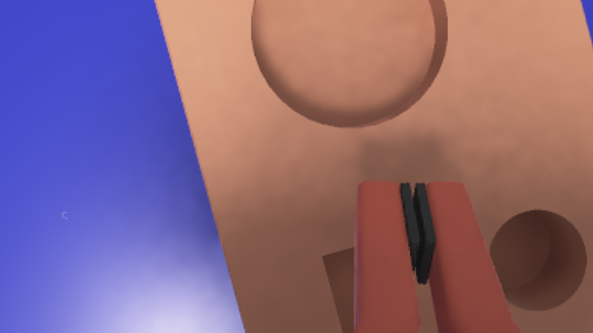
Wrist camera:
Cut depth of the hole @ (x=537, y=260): 0.7 inches
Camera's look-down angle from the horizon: 83°
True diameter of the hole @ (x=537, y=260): 0.9 inches
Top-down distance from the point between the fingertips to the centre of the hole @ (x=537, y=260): 1.5 inches
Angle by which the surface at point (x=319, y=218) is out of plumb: 90°
